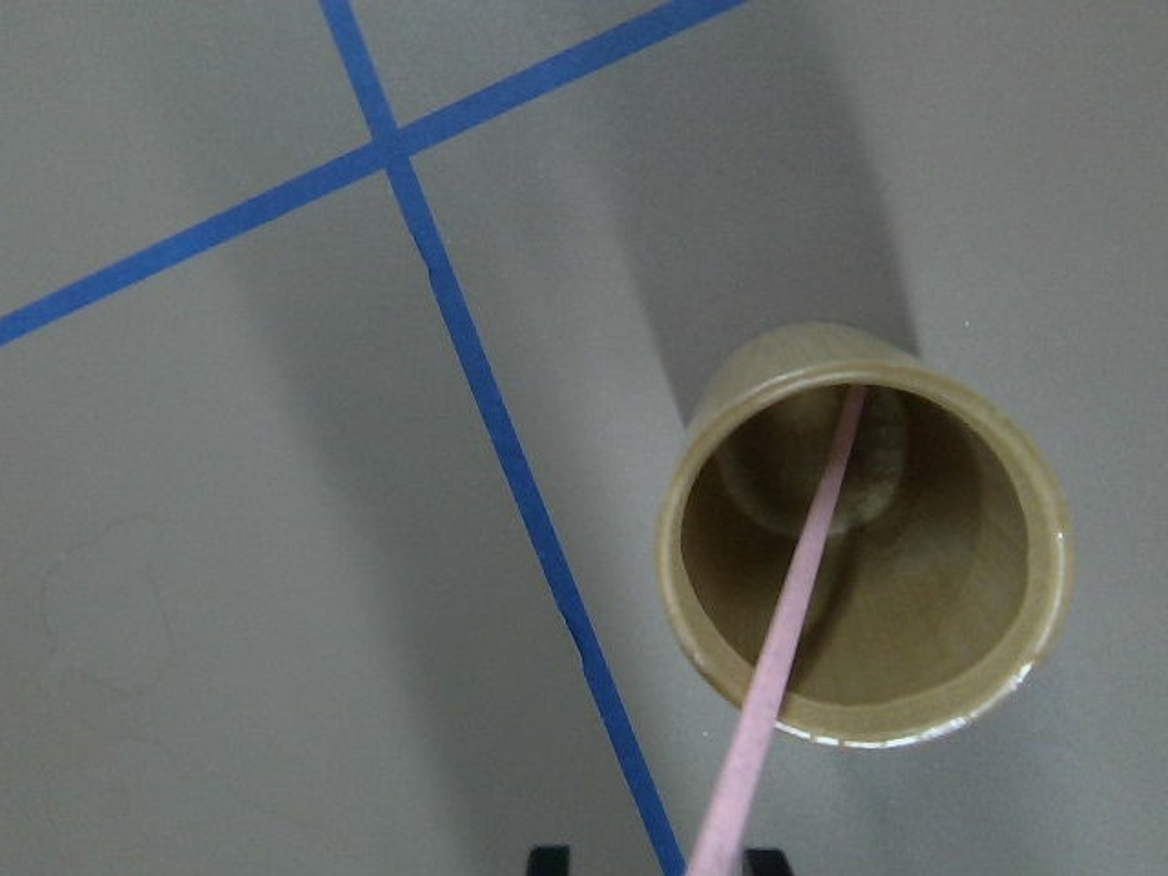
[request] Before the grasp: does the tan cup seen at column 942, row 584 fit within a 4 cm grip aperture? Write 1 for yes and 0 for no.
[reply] 0
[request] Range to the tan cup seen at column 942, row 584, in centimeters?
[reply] 21.1 cm
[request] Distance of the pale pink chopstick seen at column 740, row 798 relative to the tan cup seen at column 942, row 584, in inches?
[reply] 3.5 in
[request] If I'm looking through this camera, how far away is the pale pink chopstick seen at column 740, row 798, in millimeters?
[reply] 152 mm
